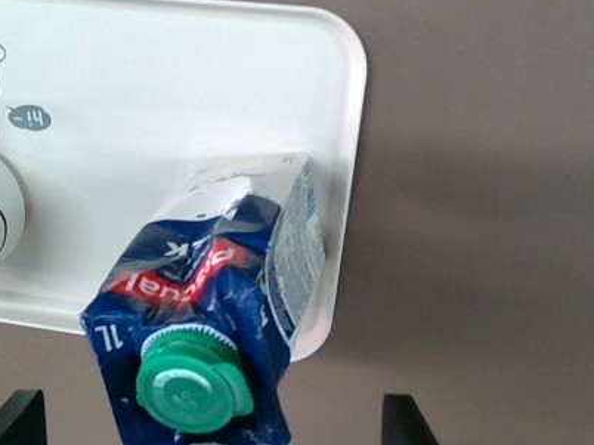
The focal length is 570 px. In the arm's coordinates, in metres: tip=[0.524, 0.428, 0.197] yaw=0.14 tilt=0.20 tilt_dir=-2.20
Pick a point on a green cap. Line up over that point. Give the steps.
Green cap: at (192, 389)
Where the gripper would land: (221, 403)
Offset right in the image ≈ -0.008 m
Offset up in the image ≈ 0.004 m
Image right, in the arm's axes = (cos(yaw), sin(yaw)) = (cos(0.14), sin(0.14)) = (0.990, 0.140)
Image up, in the arm's axes = (-sin(yaw), cos(yaw)) = (-0.140, 0.990)
Move = offset right × image right + offset up × image up = -0.008 × (0.990, 0.140) + 0.004 × (-0.140, 0.990) = (-0.008, 0.003) m
Goal = tip + move = (0.524, 0.428) + (-0.008, 0.003) = (0.516, 0.431) m
Length of the move = √((-0.008)² + 0.003²) = 0.009 m
Lined up already (within 0.02 m)? 0.009 < 0.02, so yes
